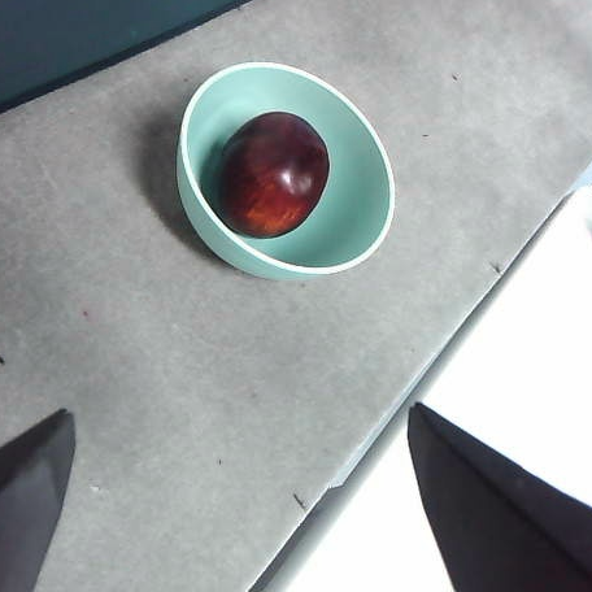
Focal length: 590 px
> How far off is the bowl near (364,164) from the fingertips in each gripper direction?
Right 3 inches / up 1 inch / forward 9 inches
